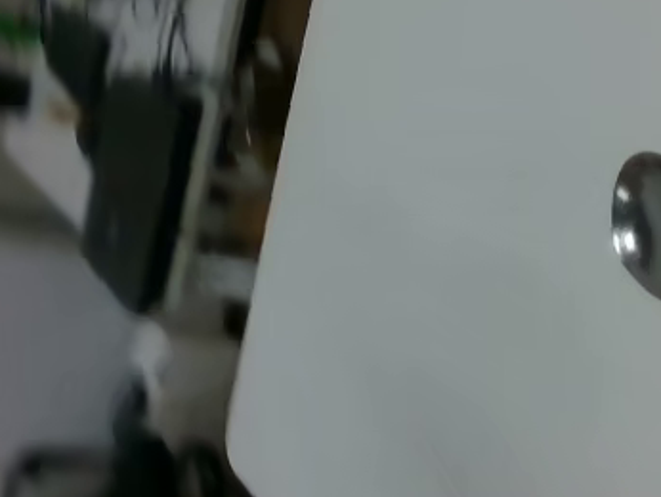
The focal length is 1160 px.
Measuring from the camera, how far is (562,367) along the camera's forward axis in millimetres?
507

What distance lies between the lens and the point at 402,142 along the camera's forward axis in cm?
67.5

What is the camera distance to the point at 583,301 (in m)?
0.499

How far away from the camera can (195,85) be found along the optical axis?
1.297m

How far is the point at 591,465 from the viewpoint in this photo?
0.480 meters

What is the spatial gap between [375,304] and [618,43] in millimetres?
235

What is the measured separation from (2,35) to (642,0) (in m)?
1.941

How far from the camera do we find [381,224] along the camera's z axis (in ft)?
2.252

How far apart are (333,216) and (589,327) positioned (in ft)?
0.930

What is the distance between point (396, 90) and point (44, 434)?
84.77 inches

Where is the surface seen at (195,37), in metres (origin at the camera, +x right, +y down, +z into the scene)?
(-0.150, -0.237, 1.322)

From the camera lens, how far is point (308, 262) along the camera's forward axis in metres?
0.775

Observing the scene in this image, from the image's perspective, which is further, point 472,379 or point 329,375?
point 329,375

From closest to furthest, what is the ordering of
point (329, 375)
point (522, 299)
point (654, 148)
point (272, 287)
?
point (654, 148) → point (522, 299) → point (329, 375) → point (272, 287)

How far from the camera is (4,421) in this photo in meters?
2.634

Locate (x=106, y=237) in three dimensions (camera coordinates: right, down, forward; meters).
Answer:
(-0.270, -0.012, 1.422)

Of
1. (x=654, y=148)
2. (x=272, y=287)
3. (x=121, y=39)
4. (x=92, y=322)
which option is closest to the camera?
(x=654, y=148)

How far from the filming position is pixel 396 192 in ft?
2.213

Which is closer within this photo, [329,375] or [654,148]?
[654,148]

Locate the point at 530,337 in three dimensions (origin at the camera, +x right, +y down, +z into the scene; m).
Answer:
(0.092, 0.041, 0.532)

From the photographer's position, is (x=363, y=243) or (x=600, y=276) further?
(x=363, y=243)

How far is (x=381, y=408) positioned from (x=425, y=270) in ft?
0.281

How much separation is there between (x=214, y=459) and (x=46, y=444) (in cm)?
68.7
